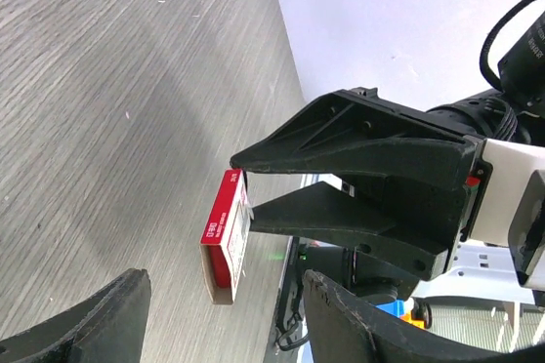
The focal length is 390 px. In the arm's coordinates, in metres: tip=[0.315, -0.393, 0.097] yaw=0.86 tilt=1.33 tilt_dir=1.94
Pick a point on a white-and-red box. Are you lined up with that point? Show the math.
White-and-red box: pixel (227, 230)
Going straight down, the gripper lands at: (74, 279)
Offset right in the image: about 0.019 m
Offset up in the image: about 0.022 m
Image right, in the arm's axes = (cos(yaw), sin(yaw)) = (cos(0.86), sin(0.86)) = (0.652, 0.758)
Image up, in the arm's axes = (-sin(yaw), cos(yaw)) = (-0.758, 0.652)
Move = offset right * image right + offset up * image up = 0.019 * (0.652, 0.758) + 0.022 * (-0.758, 0.652) = (-0.004, 0.029) m
Target = tip + move = (0.315, -0.393) + (-0.004, 0.029) = (0.311, -0.364) m
Distance to move = sqrt((-0.004)^2 + 0.029^2) = 0.029 m
Lined up (within 0.02 m)? 0.029 >= 0.02, so no
